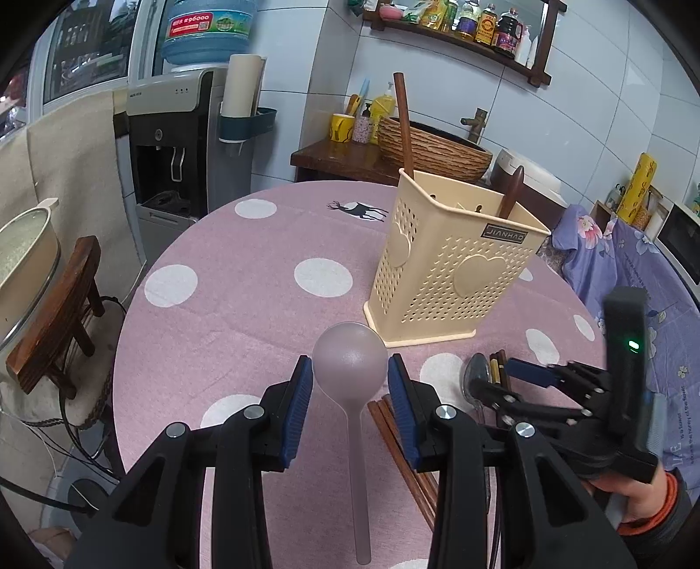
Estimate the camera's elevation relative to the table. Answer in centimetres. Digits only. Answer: 20.7
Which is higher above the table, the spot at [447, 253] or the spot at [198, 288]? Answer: spot at [447, 253]
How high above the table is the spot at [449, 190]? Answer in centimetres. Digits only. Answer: 14.3
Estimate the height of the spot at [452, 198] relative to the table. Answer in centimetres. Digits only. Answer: 13.6
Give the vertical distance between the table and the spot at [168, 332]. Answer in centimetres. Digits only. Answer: 0.0
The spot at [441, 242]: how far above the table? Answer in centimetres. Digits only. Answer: 12.7
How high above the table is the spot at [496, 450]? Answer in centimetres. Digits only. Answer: 14.0
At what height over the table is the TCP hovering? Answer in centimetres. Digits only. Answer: 9.4
